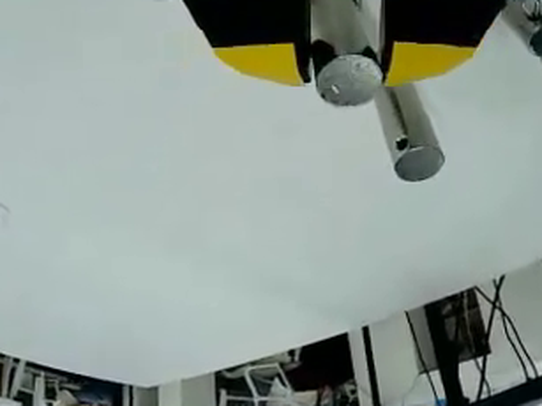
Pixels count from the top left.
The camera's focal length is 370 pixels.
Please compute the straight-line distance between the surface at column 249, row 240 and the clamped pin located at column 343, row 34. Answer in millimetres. Straight-line distance, the surface at column 249, row 240 to the clamped pin located at column 343, row 34: 207 mm.
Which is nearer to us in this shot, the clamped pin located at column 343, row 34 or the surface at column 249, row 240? When the clamped pin located at column 343, row 34 and the surface at column 249, row 240 are compared by distance to the camera, the closer is the clamped pin located at column 343, row 34.
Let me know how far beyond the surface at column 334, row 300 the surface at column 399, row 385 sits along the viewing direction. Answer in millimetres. The front-to-back separation from the surface at column 334, row 300 back to the surface at column 399, row 385 is 1223 mm.
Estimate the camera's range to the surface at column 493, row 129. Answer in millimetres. The depth of the surface at column 493, row 129 is 194 mm.
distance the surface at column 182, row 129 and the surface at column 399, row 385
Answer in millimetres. Measured in 3D, the distance from the surface at column 182, row 129 to the surface at column 399, row 385 is 1840 mm.
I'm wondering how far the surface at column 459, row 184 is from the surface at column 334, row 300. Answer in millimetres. In the real scene, the surface at column 334, row 300 and the surface at column 459, row 184 are separated by 215 mm, point to point.
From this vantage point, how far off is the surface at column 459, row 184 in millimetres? Looking through the camera, the surface at column 459, row 184 is about 237 mm away.
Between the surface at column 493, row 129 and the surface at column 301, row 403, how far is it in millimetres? distance from the surface at column 301, row 403 to the surface at column 493, row 129 is roughly 2286 mm
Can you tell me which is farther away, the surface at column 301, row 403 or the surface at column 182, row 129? Of the surface at column 301, row 403 and the surface at column 182, row 129, the one sitting further away is the surface at column 301, row 403.
